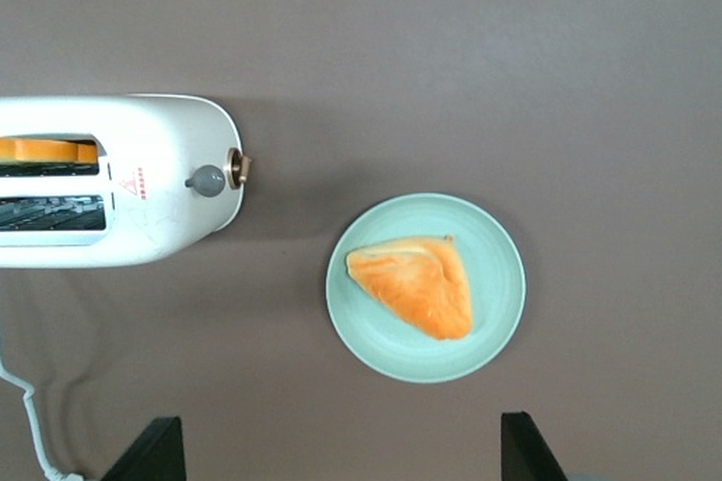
Is the toaster at (161, 188) positioned to the left or right of the gripper in this frame? Answer in JSON.

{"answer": "left"}

Please report the distance between the lens and the green plate at (382, 341). (in cm) Answer in JSON.

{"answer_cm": 57.0}

How far is the green plate at (382, 341) displaced sideways from the gripper fingers, in cm? Answer in JSON. Use signs: + is right.

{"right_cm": 1.0}

From the fingertips, how far forward (along the gripper axis) is the toaster at (161, 188), in cm? Answer in JSON.

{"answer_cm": 24.3}

For the tool to point directly at the toaster at (161, 188), does it move up or down in the camera picture? Answer in JSON.

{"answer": "up"}

